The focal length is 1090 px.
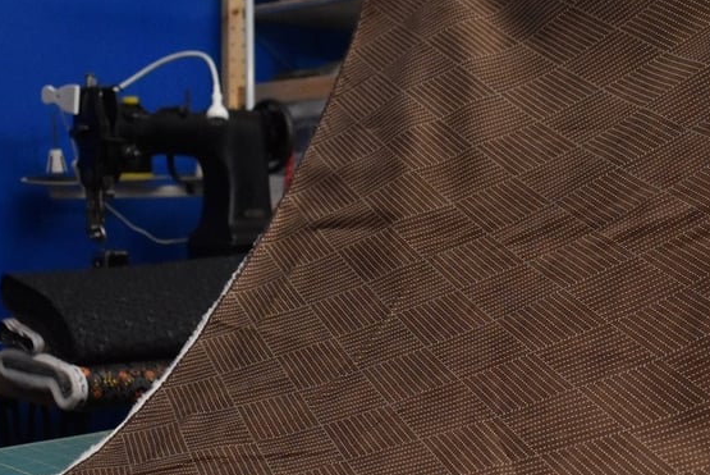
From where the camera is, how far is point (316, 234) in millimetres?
940

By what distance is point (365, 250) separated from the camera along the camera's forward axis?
2.92 feet

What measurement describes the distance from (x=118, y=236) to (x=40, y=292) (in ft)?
2.23

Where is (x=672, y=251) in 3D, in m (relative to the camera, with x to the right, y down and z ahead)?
(0.21, 0.01, 0.71)

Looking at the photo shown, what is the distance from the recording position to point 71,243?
6.21ft

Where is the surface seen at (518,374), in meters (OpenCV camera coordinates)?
(0.11, 0.09, 0.70)

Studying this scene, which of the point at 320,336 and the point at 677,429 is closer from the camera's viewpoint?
the point at 677,429

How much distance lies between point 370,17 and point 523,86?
239 mm

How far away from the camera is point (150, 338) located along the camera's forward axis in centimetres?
131

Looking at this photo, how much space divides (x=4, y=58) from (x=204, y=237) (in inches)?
17.3

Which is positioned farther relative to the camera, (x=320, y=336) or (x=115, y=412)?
(x=115, y=412)

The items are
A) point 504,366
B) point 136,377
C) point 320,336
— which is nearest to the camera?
point 504,366

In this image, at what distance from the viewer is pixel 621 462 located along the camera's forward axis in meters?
0.60

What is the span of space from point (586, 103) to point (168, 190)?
1.09m

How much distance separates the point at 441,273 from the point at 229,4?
134 cm

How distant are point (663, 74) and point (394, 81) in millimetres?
273

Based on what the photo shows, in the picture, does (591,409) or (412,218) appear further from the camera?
(412,218)

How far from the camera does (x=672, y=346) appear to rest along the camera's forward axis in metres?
0.65

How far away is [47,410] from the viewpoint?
4.78 ft

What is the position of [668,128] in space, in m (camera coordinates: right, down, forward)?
(0.23, -0.08, 0.79)

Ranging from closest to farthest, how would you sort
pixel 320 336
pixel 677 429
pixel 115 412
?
pixel 677 429
pixel 320 336
pixel 115 412

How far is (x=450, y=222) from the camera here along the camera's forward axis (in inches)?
33.6

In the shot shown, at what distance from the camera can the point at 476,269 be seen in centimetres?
80
